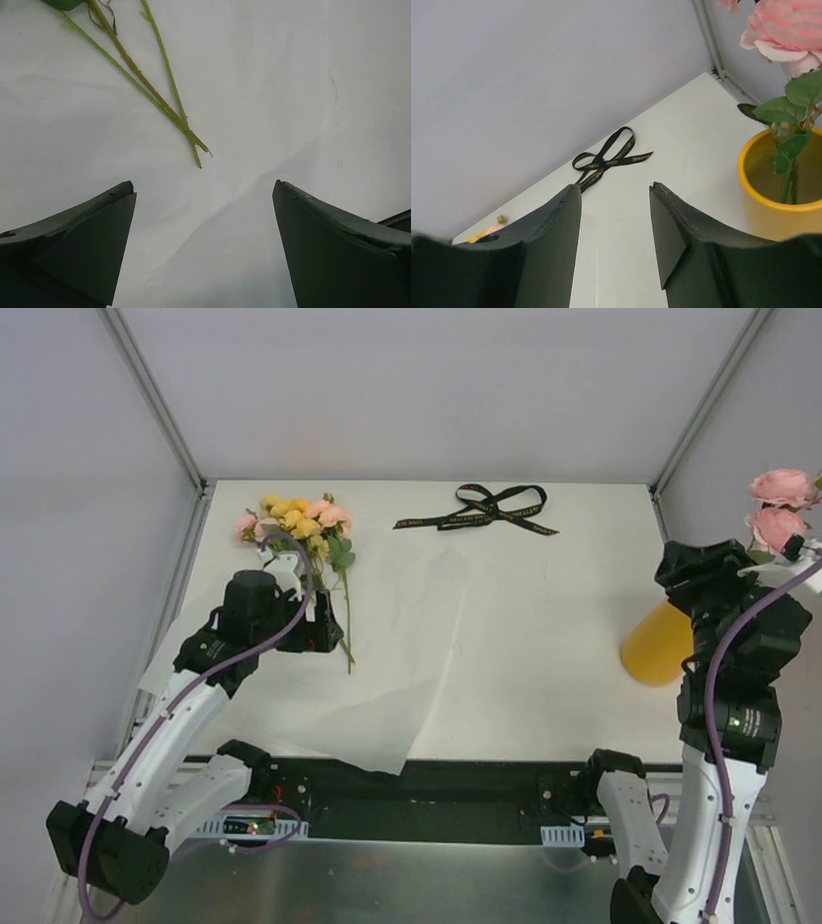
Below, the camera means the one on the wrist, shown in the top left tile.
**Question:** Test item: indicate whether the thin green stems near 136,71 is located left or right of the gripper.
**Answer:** left

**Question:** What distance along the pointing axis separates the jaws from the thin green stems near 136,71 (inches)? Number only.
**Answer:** 6.8

